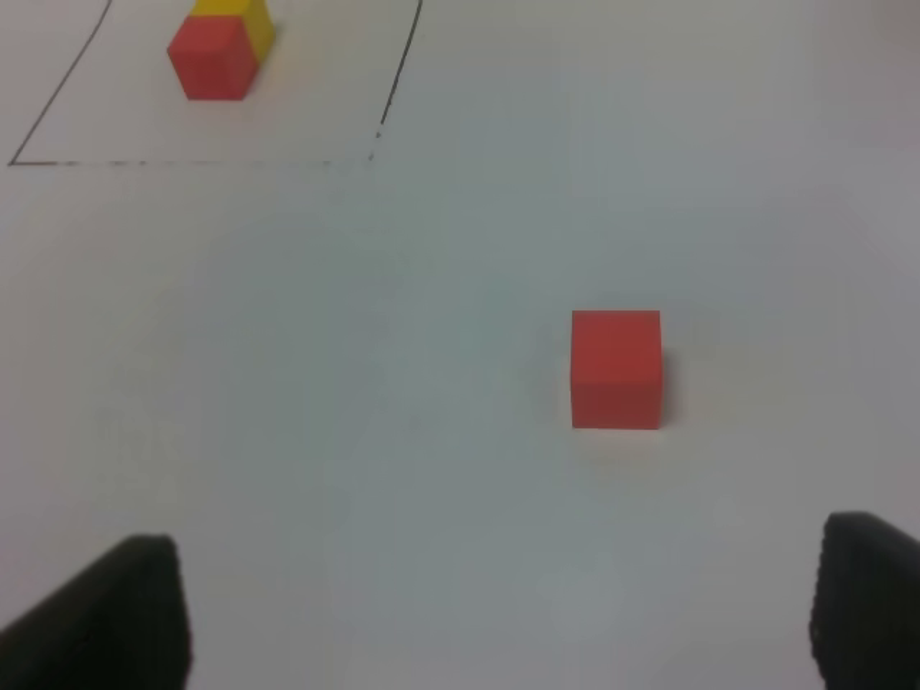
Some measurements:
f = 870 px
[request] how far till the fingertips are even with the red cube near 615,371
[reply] The red cube near 615,371 is 0.248 meters ahead.
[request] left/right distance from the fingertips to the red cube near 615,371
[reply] Something like 0.072 meters to the right.
